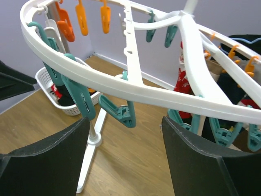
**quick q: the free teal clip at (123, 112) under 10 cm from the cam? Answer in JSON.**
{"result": false}

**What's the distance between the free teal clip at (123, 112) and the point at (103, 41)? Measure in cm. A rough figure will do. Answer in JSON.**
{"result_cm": 89}

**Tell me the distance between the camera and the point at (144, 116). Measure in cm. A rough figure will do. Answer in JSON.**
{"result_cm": 70}

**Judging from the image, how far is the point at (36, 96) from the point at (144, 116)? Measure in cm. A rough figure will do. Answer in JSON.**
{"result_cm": 55}

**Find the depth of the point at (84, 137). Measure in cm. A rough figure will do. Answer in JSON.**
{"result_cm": 13}

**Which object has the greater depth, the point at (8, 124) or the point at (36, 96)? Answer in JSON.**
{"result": "point at (36, 96)"}

